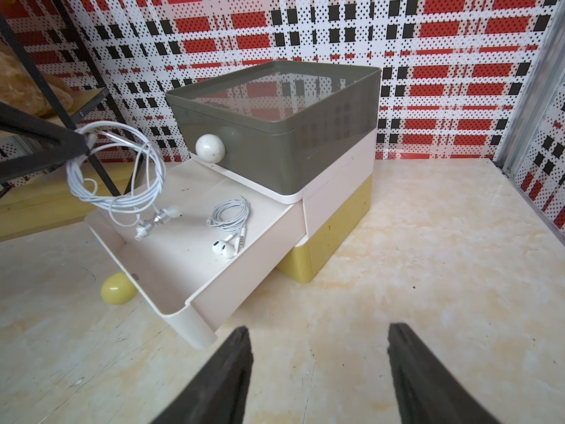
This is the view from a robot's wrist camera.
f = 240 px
Do I correct left or right to get aligned with the white knob at x=211, y=151?
Answer:
Relative to the gripper, the white knob at x=211, y=151 is on the left.
How far left/right must the TCP travel to sit in line with the yellow knob at x=117, y=292?
Answer:
The left/right gap between the gripper fingers and the yellow knob at x=117, y=292 measures 19.1 cm to the left.
In the approach direction, what's the distance between the fingertips and the white knob at x=211, y=151?
Answer:
Along where the gripper points, the separation between its tips and the white knob at x=211, y=151 is 18.6 cm.
What's the approach distance from the fingertips to the yellow knob at x=117, y=292?
Answer:
Ignoring sideways offset, the yellow knob at x=117, y=292 is ahead of the fingertips along the gripper's pointing direction by 10.3 cm.
